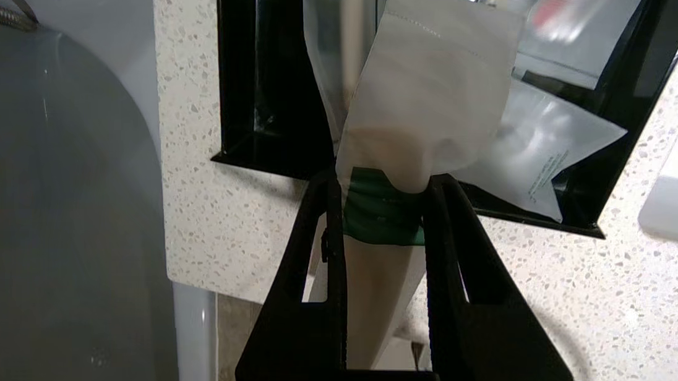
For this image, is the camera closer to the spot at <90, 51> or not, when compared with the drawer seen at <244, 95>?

No.

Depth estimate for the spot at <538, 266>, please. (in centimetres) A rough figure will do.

27cm.

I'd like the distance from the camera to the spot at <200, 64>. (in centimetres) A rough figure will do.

26cm.

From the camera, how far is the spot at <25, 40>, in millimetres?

582mm.

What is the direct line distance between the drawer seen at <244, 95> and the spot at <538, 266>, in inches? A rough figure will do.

9in.

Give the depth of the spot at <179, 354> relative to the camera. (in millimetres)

716mm.

